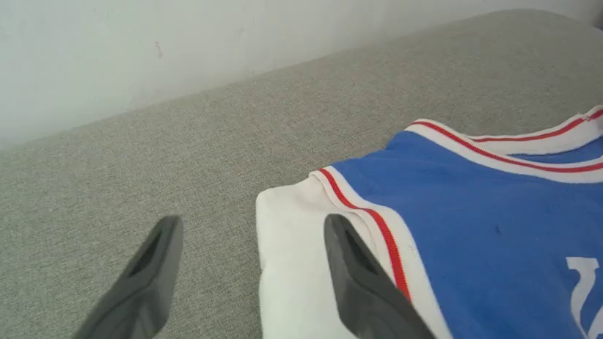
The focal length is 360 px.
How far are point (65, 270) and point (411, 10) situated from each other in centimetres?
55.6

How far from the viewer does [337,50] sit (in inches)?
21.47

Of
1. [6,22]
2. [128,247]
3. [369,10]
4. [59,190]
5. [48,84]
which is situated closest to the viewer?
[128,247]

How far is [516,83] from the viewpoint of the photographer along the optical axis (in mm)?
361

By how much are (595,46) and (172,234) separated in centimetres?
54.8

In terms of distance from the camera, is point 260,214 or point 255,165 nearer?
point 260,214

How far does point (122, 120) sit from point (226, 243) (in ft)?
0.546

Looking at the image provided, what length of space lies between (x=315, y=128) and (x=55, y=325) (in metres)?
0.214

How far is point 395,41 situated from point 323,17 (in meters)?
0.121

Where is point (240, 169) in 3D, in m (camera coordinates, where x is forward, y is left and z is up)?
(0.254, 0.044, -0.001)

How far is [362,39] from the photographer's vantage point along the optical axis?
0.555 m

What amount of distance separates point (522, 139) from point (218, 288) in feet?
0.828

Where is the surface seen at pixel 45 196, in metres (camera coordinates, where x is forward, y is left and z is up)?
(0.230, 0.175, -0.018)

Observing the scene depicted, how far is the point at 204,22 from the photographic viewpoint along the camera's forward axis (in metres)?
0.424

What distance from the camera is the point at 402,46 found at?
0.413 m

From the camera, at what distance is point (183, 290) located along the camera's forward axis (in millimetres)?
185

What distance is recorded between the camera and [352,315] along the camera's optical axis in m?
0.083

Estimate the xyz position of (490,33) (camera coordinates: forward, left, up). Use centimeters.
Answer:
(45.4, -22.5, 16.3)

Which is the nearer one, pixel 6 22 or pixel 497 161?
pixel 497 161

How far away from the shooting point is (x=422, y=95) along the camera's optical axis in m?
0.338

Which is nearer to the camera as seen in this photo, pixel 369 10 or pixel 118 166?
pixel 118 166

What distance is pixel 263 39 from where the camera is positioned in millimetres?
478

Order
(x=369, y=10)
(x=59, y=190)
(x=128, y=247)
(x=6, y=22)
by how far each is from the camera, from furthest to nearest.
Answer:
1. (x=369, y=10)
2. (x=6, y=22)
3. (x=59, y=190)
4. (x=128, y=247)
